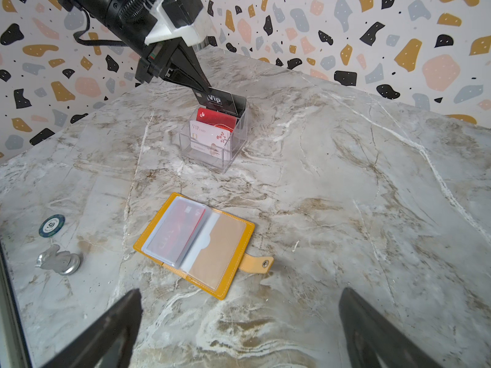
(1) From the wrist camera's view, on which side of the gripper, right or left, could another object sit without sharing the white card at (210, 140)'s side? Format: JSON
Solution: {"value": "right"}
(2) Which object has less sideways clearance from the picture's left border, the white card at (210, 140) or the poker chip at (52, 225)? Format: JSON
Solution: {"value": "the poker chip"}
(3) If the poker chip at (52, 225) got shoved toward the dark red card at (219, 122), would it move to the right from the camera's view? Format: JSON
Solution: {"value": "yes"}
